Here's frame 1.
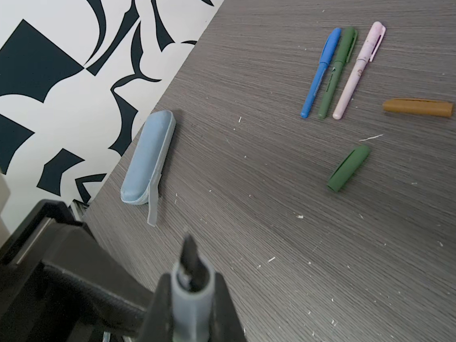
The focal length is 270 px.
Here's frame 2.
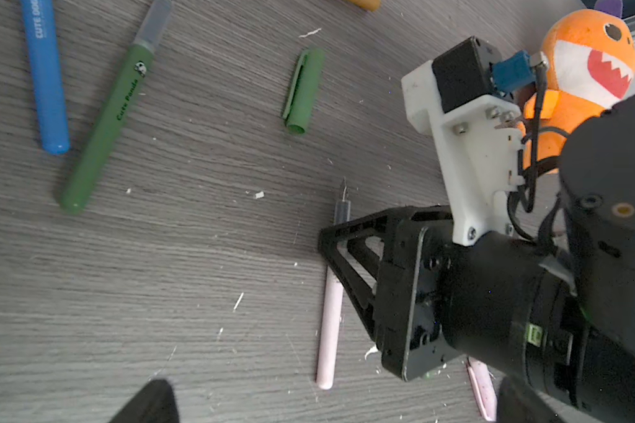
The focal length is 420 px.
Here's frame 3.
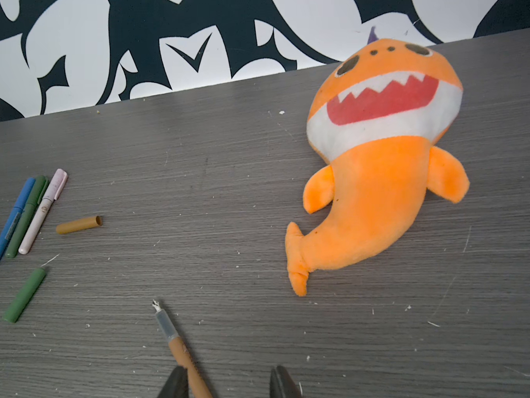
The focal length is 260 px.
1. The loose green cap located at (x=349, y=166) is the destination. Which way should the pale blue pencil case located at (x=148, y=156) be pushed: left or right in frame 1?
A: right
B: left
A
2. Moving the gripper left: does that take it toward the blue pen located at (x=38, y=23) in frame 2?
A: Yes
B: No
A
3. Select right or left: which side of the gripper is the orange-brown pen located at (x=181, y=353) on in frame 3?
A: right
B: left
B
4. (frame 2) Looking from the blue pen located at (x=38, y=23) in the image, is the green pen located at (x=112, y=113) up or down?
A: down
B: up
A
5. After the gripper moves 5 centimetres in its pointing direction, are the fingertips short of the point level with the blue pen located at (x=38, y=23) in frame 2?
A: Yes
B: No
A
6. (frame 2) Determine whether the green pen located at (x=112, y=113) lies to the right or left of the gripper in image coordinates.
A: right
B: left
B
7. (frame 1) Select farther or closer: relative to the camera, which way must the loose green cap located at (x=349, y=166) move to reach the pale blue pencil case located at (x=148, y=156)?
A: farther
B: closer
A
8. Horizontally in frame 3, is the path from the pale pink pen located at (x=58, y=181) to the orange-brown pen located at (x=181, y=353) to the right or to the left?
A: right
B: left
A
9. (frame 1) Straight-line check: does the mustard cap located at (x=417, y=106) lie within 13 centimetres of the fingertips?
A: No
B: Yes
A
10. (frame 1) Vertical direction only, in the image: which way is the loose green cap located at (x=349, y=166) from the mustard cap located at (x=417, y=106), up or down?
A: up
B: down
B
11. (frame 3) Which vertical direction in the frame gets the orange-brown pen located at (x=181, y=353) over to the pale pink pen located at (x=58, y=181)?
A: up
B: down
A
